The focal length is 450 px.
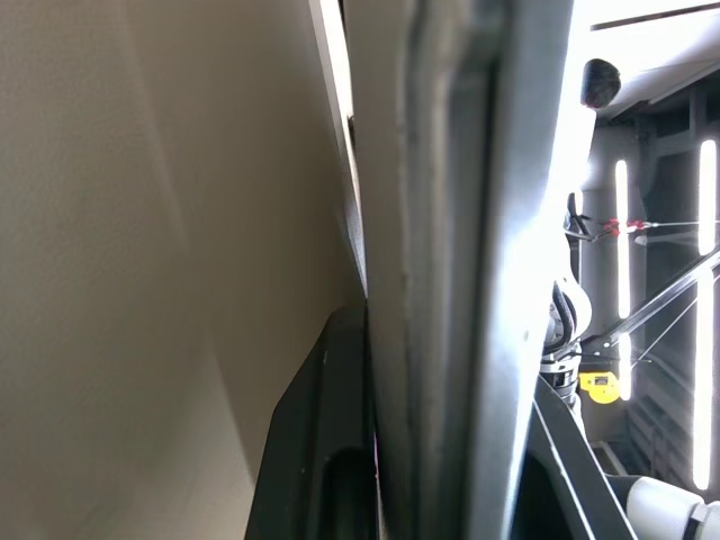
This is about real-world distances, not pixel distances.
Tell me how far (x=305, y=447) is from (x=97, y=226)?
4.9 centimetres

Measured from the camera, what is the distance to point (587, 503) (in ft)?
0.194

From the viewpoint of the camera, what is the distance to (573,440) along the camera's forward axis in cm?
6.5

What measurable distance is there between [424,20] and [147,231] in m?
0.058

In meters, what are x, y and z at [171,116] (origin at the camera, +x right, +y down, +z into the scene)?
(-0.035, -0.028, 0.082)

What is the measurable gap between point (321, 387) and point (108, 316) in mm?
38

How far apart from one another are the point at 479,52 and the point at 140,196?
0.061 m

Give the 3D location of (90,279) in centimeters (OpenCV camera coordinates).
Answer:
(-4.4, 0.2, 7.1)

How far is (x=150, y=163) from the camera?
0.079 metres

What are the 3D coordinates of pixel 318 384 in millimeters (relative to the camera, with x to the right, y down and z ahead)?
(-6, 18, 67)

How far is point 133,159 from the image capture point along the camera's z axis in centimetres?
7.7

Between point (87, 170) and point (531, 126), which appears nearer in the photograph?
point (531, 126)

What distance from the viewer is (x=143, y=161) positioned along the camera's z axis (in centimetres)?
7.8

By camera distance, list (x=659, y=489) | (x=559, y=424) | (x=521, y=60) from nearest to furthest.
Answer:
(x=521, y=60) → (x=559, y=424) → (x=659, y=489)

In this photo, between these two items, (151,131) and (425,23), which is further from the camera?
(151,131)

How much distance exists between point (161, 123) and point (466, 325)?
0.215 ft

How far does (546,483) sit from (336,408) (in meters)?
0.031

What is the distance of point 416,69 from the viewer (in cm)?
4.8

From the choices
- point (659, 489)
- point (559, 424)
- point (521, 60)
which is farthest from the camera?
point (659, 489)

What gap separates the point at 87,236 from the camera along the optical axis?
0.233ft

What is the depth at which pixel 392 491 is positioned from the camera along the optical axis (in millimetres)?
64

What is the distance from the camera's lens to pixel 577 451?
6.4 cm
